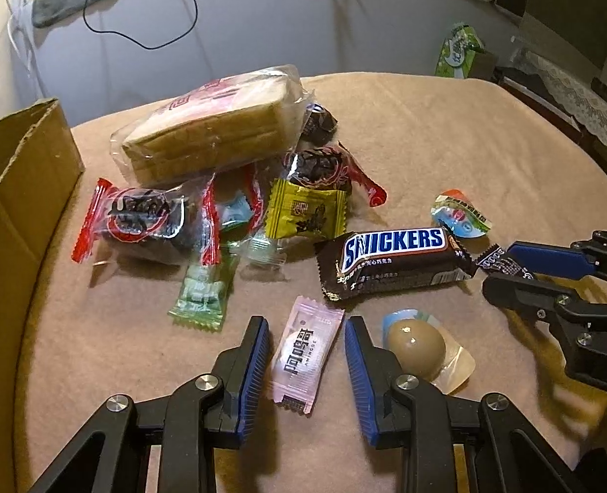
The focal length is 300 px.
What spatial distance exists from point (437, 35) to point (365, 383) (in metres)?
0.909

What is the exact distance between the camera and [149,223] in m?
0.123

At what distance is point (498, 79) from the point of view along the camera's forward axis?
680 millimetres

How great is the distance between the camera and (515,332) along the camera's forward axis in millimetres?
121

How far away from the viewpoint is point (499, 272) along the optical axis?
127 mm

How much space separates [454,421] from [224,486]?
0.080 m

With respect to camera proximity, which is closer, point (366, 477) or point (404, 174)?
point (366, 477)

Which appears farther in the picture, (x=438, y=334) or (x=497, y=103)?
(x=497, y=103)

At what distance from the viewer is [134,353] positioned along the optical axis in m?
0.108

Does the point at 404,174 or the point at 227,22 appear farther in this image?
the point at 227,22

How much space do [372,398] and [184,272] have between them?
0.337ft

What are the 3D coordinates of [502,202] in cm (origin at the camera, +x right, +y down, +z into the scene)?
(14.4, -3.2, 18.2)

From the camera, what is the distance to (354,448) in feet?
0.301

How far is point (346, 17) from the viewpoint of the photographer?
1.797 ft

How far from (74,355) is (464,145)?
0.306m

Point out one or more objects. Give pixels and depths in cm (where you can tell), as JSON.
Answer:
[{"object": "pale green wrapped candy", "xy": [202, 294], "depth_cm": 12.7}, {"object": "open brown cardboard box", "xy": [3, 196]}, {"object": "blue-and-white logo", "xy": [396, 242], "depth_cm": 13.1}, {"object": "clear vacuum pack", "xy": [416, 342]}, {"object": "yellow square sachet", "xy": [306, 210], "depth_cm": 13.5}]

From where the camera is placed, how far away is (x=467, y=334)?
122mm

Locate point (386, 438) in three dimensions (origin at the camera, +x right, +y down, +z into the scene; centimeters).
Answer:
(2.1, 4.8, 6.3)
